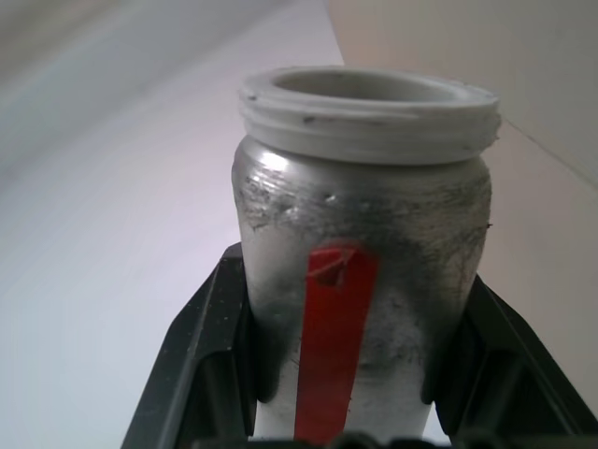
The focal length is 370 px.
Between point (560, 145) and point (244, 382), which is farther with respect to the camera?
point (560, 145)

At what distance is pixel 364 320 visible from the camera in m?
0.058

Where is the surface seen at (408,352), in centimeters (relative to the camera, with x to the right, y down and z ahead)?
(1.8, 2.1, 6.2)

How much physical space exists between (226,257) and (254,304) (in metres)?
0.016

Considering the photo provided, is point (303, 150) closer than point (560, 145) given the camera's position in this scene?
Yes

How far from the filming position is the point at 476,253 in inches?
2.41

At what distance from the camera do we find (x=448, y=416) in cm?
6.9

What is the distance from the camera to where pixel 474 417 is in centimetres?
6.6

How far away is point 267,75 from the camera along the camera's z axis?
2.65 inches

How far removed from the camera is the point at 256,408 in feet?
0.237

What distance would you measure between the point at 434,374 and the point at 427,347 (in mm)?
10

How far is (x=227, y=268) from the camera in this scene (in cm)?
7.4

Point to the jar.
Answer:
(360,270)

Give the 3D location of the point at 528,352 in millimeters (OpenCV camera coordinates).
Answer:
(38, 21, 61)

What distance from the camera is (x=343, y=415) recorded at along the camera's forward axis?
6.8cm
